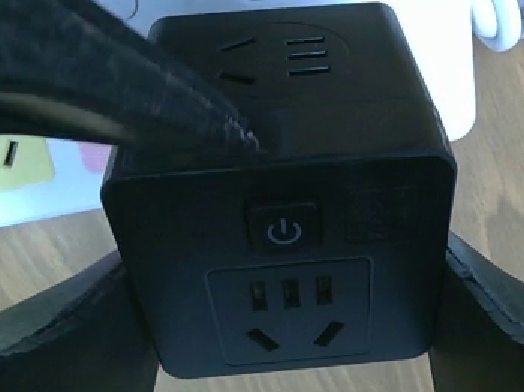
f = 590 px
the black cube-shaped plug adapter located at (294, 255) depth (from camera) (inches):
4.3
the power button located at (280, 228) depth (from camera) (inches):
4.1
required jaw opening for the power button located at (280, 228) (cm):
1.3
